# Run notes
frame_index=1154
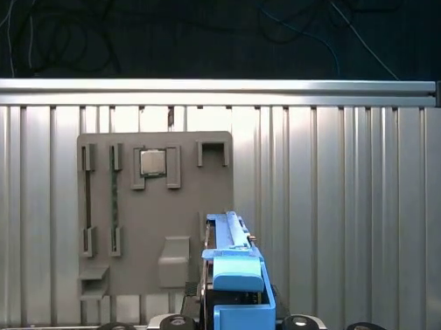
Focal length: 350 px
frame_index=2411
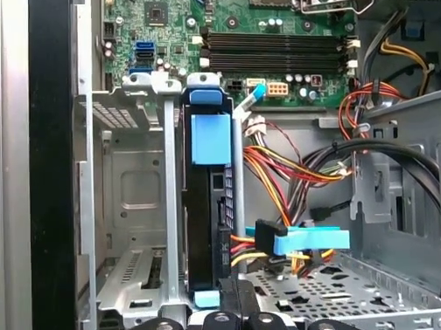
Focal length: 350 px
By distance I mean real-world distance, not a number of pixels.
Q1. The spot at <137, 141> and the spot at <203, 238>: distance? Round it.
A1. It's about 0.17 m.

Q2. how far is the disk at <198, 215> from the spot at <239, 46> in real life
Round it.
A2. Close to 0.20 m.

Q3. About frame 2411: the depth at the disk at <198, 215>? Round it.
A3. It's roughly 0.18 m from the lens.

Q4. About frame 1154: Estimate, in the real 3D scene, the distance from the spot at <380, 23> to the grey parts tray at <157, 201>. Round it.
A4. About 1.26 m, straight-line.

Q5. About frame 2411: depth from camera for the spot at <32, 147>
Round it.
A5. Roughly 0.15 m from the viewpoint.

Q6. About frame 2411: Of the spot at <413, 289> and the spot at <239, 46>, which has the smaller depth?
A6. Closer: the spot at <413, 289>

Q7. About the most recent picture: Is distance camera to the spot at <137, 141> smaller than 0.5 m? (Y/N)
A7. Y

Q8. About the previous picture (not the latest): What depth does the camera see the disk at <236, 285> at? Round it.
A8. Around 0.12 m.

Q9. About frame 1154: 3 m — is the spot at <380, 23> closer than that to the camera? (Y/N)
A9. Y

